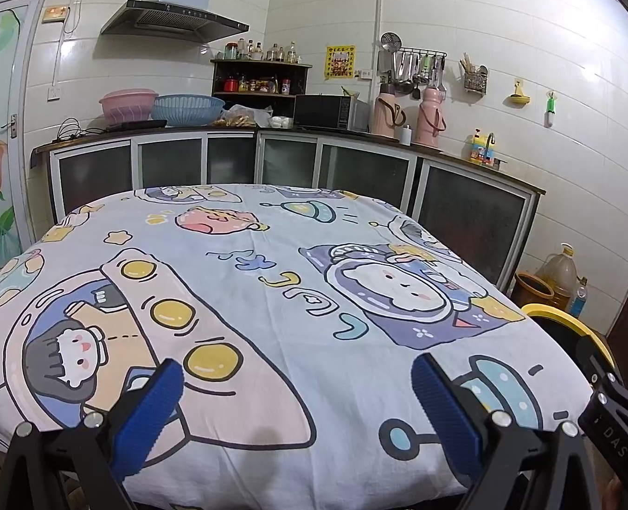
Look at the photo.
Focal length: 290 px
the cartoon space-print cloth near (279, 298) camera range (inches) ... 12.0
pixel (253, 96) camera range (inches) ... 87.7
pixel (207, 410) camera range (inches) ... 6.3
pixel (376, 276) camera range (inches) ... 15.6
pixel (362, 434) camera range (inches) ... 6.3
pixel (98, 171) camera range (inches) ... 42.0
